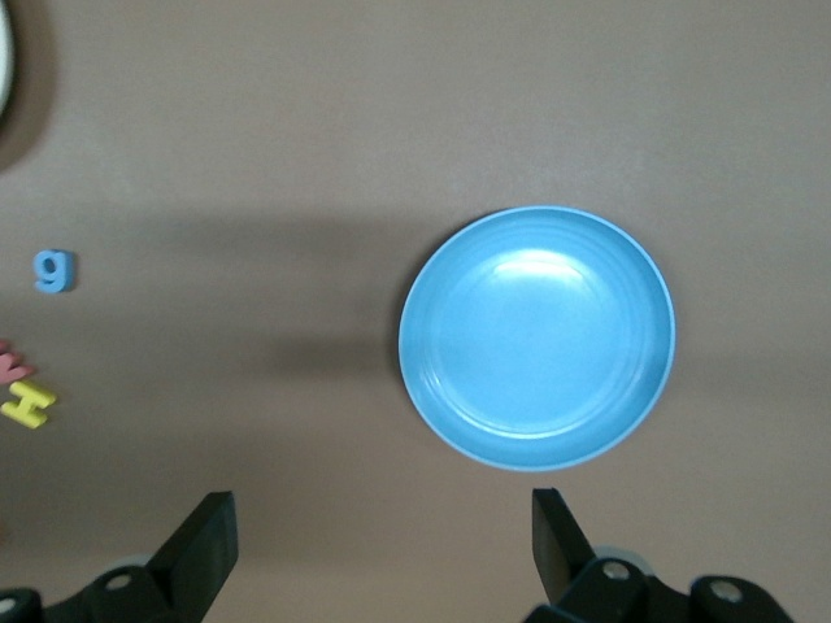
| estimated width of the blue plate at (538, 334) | 20 cm. |
